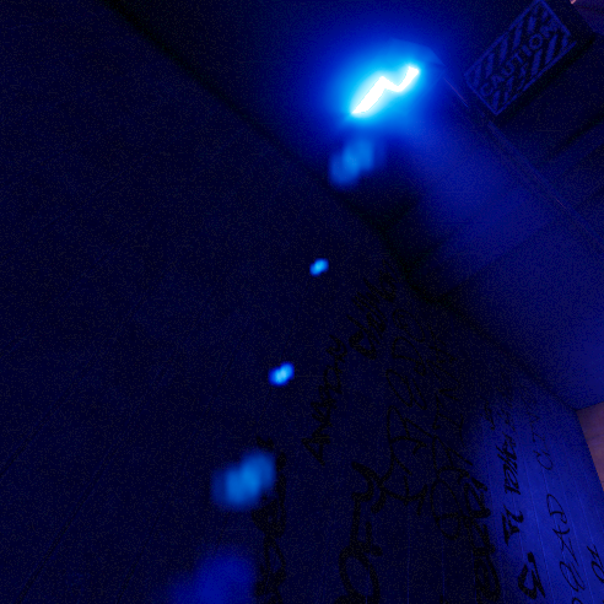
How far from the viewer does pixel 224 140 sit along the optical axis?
14.8ft

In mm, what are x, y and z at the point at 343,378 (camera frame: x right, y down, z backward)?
(374, 697, -3520)

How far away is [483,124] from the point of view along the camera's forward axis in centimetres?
342

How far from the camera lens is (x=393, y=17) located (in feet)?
13.6

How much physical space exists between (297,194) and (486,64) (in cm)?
242

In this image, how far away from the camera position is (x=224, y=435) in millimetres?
2540

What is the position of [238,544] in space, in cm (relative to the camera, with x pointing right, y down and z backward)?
(-36, 140, -222)

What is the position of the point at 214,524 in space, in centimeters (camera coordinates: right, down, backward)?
(-50, 127, -220)

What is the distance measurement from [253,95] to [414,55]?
121 inches

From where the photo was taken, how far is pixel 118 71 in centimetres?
402

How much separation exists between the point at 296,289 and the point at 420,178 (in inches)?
99.0

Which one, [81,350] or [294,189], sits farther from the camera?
[294,189]

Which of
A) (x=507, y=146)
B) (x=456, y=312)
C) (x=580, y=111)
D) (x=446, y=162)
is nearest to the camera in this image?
(x=507, y=146)

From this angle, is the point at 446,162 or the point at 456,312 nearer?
the point at 446,162

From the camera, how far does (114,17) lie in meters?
4.54

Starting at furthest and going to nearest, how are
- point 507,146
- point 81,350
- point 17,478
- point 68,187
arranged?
point 507,146 → point 68,187 → point 81,350 → point 17,478

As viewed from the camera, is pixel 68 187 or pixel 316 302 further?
pixel 316 302

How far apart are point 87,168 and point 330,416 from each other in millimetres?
2741

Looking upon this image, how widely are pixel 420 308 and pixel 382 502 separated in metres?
2.76

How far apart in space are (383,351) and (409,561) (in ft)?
6.21

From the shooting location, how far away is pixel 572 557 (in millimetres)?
4135

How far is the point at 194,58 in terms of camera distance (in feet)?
15.8

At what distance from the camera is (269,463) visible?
262 centimetres
